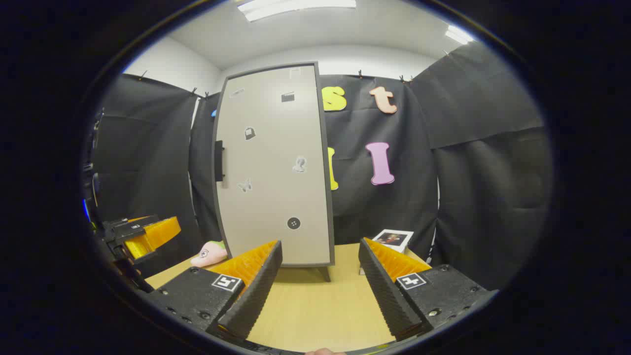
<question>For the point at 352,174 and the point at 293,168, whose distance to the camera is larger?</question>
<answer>the point at 352,174</answer>
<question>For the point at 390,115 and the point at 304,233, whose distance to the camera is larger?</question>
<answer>the point at 390,115</answer>
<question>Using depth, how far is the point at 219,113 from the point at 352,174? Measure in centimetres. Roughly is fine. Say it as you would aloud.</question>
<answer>eighty-four centimetres</answer>
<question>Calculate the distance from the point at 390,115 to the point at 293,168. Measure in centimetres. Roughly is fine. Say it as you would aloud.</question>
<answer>ninety-four centimetres</answer>
